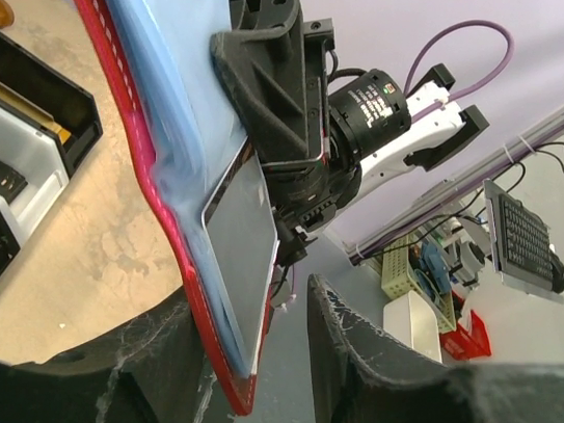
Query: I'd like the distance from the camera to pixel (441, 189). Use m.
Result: 0.868m.
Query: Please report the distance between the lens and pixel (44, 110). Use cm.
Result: 55.2cm.
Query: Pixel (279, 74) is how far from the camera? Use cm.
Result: 21.0cm.
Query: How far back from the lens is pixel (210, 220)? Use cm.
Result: 12.2cm.
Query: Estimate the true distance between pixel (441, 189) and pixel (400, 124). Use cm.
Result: 62.0cm.
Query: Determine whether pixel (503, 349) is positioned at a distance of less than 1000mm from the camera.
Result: No.
